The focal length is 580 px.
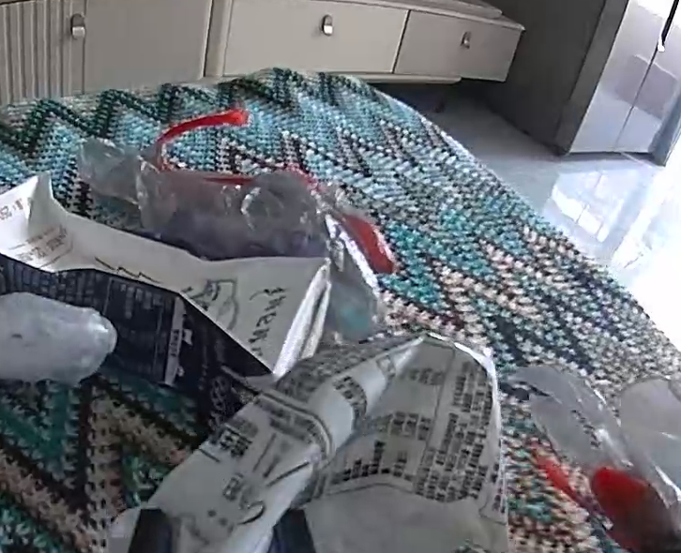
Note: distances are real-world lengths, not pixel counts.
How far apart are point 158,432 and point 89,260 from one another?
6.6 centimetres

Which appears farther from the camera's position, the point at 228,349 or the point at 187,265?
the point at 187,265

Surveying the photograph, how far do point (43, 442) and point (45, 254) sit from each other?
0.219ft

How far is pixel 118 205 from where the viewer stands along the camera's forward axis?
23.6 centimetres

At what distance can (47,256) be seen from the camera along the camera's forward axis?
18.1 cm

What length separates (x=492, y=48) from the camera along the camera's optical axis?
72.97 inches

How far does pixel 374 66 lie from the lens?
158.9 cm

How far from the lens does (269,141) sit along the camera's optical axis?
338mm

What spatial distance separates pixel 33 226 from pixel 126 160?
0.225 ft

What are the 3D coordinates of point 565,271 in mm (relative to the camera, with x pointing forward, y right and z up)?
(315, 130, 7)

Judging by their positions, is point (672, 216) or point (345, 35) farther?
point (672, 216)

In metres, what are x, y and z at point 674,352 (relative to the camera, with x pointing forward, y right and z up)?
(0.290, 0.195, -0.034)

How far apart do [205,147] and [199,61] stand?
3.450 feet

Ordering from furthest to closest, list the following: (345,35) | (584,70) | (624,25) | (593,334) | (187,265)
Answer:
(584,70)
(624,25)
(345,35)
(593,334)
(187,265)

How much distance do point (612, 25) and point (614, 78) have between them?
213mm

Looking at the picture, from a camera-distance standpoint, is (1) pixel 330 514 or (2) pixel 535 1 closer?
(1) pixel 330 514

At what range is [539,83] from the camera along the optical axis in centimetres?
191.0

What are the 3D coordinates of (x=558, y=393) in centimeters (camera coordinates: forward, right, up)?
(17.3, 7.1, -3.4)

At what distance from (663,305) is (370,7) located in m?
1.087

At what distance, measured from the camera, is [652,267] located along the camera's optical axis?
152.8 centimetres

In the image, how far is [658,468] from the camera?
15.2 centimetres

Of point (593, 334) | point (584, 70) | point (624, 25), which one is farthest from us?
point (584, 70)

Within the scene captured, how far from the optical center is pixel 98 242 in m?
0.191
